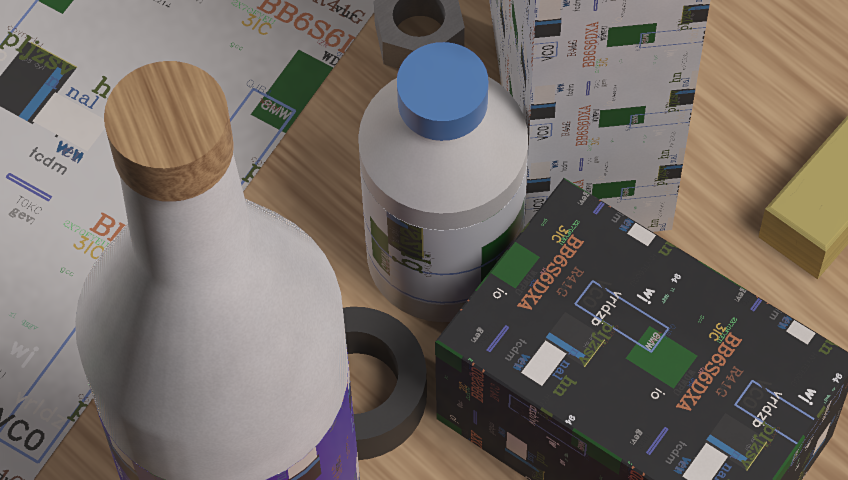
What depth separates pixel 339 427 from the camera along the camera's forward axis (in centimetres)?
73.0

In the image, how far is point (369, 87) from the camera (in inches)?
37.20

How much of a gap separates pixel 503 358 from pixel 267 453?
0.467 feet

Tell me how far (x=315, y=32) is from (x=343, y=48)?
0.044 ft

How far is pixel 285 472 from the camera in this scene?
0.714 m

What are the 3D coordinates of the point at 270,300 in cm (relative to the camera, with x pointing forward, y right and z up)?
(65.9, -4.1, -1.6)

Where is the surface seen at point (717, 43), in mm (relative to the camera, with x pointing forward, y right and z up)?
(952, 114, 76)

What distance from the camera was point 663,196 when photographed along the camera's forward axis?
89.0 centimetres

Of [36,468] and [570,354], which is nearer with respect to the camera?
[570,354]

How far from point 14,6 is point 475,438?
25.9 centimetres

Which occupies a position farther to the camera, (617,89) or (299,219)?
(299,219)

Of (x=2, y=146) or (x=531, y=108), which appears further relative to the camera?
(x=2, y=146)

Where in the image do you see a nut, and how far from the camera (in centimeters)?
(406, 9), 95.3 centimeters

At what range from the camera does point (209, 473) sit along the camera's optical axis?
699 mm

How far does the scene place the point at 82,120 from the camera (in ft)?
3.083

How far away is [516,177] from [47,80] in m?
0.217

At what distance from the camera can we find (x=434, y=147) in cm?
81.0

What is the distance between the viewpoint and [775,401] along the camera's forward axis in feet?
2.654
